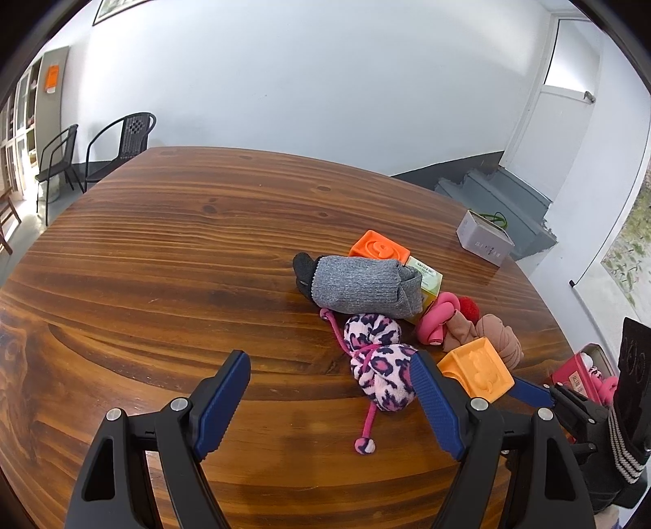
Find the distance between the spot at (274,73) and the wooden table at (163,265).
approx. 1722 mm
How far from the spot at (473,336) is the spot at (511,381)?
approx. 73 mm
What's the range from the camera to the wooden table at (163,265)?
approx. 227 mm
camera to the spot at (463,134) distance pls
approx. 1460 mm
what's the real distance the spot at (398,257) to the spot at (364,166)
approx. 1709 mm
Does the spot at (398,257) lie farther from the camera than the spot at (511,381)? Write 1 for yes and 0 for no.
1
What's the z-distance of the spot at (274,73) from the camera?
approx. 1202 mm
